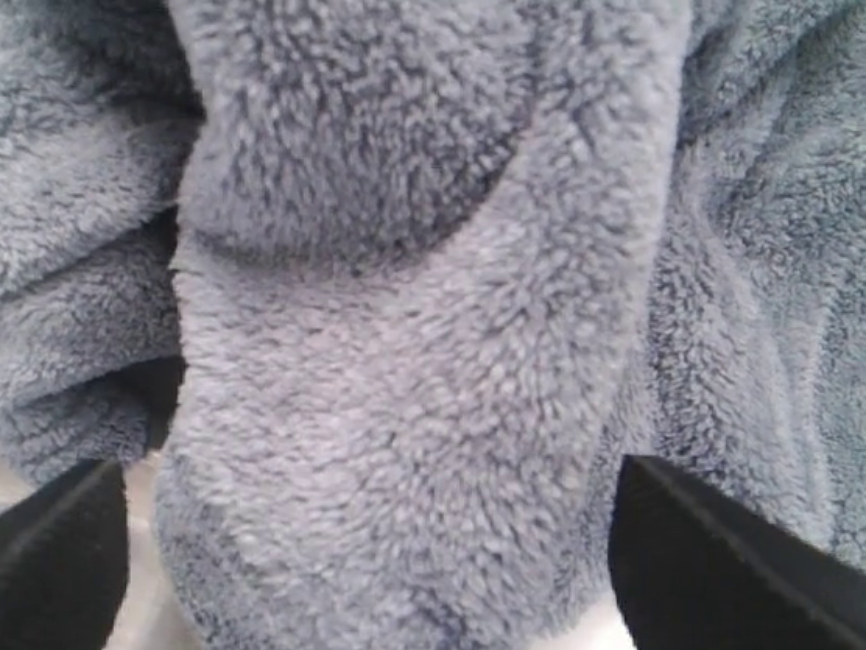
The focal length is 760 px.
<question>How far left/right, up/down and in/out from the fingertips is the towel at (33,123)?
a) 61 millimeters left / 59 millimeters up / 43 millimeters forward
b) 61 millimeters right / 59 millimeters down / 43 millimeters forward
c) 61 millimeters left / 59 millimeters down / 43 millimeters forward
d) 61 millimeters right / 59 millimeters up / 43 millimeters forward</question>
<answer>a</answer>
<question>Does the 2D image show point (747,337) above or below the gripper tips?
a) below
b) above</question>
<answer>b</answer>
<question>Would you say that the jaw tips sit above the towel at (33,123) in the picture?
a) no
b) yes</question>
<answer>a</answer>
